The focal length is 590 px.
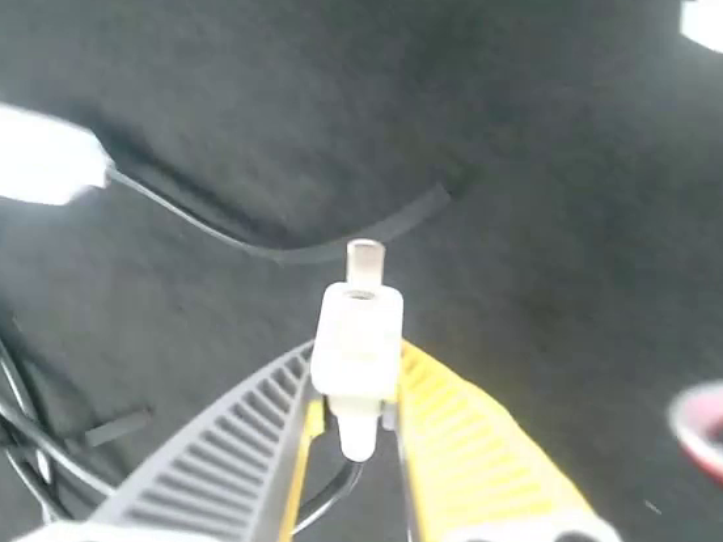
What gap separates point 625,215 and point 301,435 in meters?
0.147

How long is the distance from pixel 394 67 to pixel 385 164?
32 mm

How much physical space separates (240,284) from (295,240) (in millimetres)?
27

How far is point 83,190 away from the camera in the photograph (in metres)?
0.219

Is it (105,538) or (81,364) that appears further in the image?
(81,364)

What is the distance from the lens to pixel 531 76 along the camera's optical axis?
0.196 m

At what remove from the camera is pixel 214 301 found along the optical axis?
22.4 centimetres

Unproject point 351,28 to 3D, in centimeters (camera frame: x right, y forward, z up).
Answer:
(-0.3, 19.8, 8.1)

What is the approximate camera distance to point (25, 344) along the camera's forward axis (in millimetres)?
237

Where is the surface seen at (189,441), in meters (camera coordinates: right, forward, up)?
(-0.026, 0.093, -0.026)

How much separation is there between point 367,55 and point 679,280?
0.132 meters

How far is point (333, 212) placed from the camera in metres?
0.213

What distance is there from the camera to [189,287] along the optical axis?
0.224 m

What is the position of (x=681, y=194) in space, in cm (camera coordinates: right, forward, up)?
(10.8, 19.9, 2.6)

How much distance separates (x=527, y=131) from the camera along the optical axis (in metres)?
0.200

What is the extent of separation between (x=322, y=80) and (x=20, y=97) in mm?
109

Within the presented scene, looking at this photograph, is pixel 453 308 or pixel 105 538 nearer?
pixel 105 538

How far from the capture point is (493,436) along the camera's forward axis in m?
0.098

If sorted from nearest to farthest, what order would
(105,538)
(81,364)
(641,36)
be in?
(105,538) < (641,36) < (81,364)

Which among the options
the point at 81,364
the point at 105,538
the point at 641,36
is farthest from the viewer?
the point at 81,364

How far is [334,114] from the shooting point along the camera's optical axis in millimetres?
205

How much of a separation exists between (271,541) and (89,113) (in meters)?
0.178

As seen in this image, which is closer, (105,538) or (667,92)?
(105,538)
